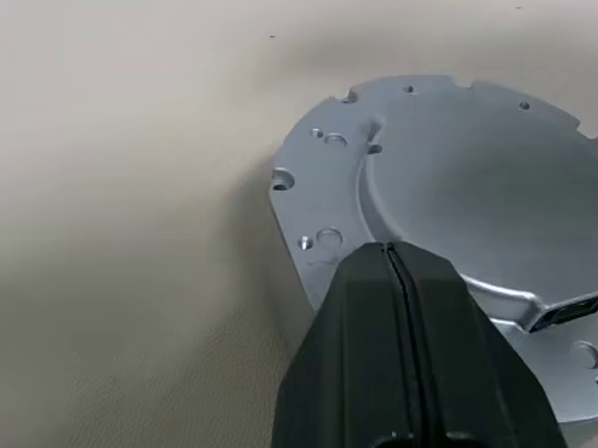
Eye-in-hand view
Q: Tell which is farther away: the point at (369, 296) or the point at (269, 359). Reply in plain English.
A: The point at (269, 359) lies farther out.
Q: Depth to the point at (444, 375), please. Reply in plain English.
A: Around 6.0 cm.
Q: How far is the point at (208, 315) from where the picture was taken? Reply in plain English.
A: Its depth is about 13.2 cm.
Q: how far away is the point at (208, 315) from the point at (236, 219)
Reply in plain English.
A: 3.0 cm or so.
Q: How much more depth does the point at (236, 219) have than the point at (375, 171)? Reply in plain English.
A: 3.8 cm.
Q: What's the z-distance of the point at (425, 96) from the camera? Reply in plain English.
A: It's about 13.6 cm away.
